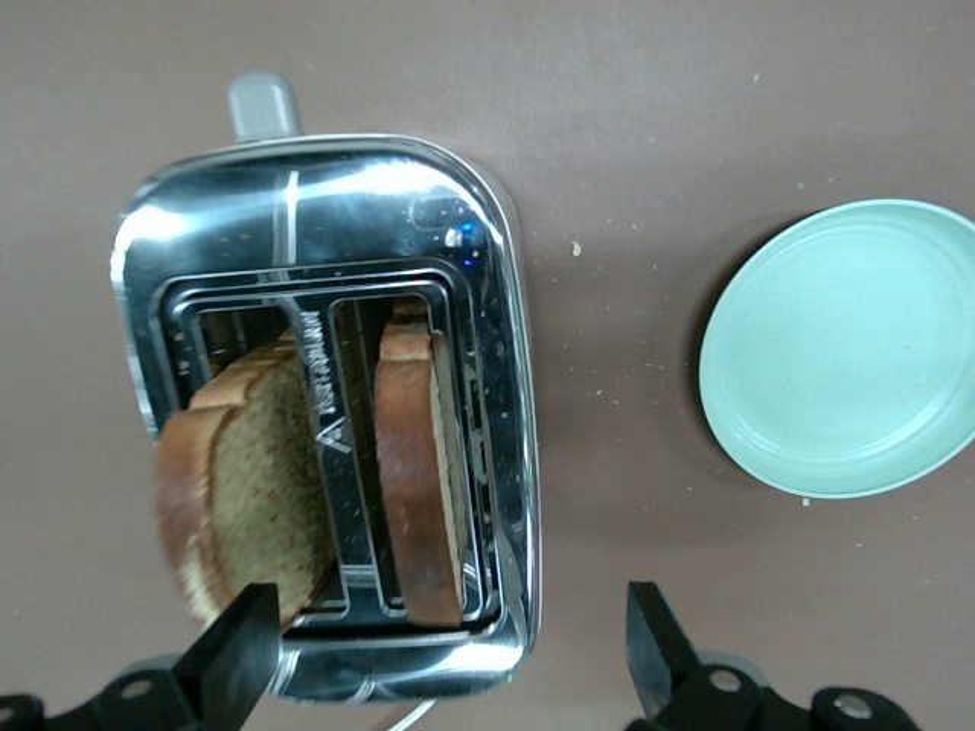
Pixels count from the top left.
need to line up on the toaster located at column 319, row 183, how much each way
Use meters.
left 0.049 m; up 0.123 m
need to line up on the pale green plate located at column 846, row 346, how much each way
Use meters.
right 0.245 m; up 0.059 m
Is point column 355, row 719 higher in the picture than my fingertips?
no
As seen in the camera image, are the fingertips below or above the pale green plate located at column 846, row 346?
below
